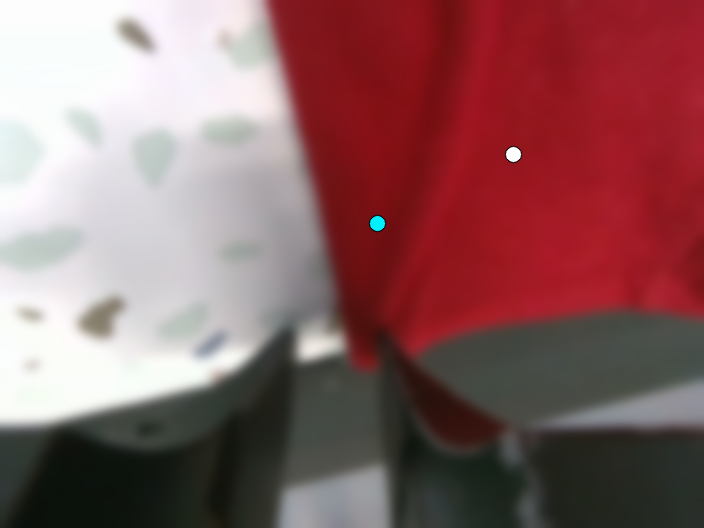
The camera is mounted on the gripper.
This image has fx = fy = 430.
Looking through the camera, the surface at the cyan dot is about 11.4 cm away.
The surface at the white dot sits 10.9 cm from the camera.
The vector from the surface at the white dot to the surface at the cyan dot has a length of 3.9 cm.
